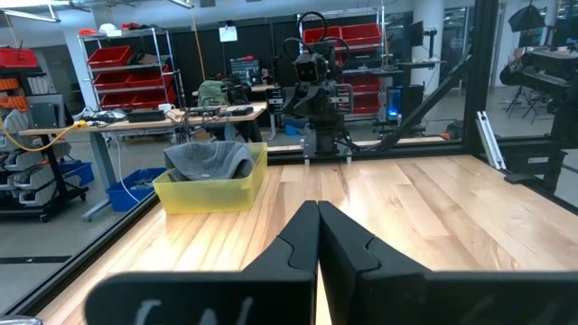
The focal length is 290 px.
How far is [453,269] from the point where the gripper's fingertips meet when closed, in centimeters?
32.7

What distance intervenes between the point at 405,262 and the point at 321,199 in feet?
1.671

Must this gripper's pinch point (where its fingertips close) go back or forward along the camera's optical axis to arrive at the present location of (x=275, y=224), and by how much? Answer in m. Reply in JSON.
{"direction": "forward", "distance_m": 0.384}

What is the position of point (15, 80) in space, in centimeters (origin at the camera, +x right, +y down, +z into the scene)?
(-221.4, -67.9, 232.7)

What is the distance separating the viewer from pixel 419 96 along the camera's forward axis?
11.841 ft

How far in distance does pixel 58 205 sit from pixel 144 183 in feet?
2.708

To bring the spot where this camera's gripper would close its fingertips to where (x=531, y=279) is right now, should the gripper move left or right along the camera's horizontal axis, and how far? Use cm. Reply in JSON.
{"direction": "right", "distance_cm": 1.9}

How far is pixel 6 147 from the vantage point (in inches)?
94.42

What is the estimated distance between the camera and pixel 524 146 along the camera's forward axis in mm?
718

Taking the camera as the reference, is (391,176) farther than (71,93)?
No

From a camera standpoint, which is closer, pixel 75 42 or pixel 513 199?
pixel 513 199

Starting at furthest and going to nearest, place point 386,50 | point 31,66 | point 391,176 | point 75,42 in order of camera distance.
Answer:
1. point 75,42
2. point 386,50
3. point 31,66
4. point 391,176

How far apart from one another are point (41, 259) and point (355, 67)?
3738mm

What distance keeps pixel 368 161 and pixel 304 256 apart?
71.6 centimetres

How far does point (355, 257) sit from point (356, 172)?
63.4 cm

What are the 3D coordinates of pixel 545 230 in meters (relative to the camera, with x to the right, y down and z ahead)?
(0.361, 0.093, 0.411)

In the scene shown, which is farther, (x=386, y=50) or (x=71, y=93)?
(x=71, y=93)

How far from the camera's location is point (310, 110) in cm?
57.0

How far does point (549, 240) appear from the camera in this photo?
39.1 cm

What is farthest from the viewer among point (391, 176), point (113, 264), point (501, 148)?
point (501, 148)

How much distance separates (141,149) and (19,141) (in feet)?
5.751

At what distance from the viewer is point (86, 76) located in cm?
429.8

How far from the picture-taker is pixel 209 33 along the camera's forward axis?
164.21 inches

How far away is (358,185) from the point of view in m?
0.614

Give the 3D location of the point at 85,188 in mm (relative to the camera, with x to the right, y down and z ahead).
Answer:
(-2145, 239, 3014)

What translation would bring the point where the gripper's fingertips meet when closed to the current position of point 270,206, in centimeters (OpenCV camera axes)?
(-5.0, 6.0, 45.2)

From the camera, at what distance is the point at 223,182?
0.527 meters
